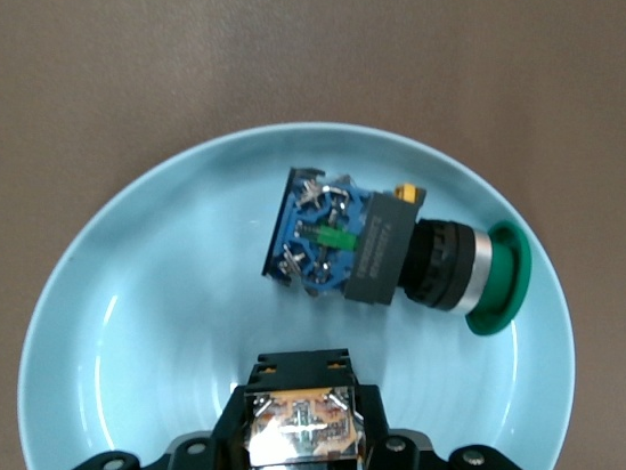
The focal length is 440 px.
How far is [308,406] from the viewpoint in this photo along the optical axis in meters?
0.129

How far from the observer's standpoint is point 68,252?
0.433 ft

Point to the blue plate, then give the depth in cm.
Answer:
[139,341], 15.5 cm

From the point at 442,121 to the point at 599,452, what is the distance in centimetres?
15.5

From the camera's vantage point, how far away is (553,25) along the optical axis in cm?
15.4

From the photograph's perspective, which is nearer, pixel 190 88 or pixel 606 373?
pixel 190 88

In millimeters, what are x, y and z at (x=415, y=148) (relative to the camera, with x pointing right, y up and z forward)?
(32, 27, 135)

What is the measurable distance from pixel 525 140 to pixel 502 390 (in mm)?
95

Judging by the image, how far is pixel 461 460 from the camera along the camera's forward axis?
10.5 centimetres

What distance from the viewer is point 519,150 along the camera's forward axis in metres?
0.159

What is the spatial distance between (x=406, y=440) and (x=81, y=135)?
0.138m

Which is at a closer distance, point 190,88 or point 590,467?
point 190,88

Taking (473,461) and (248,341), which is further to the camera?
(248,341)

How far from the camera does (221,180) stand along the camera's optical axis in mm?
146

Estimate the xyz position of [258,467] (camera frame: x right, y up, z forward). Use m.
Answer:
(-0.016, -0.066, 0.125)

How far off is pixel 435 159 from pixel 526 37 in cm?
6.3

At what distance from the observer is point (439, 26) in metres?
0.152

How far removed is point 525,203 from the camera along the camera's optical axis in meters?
0.162
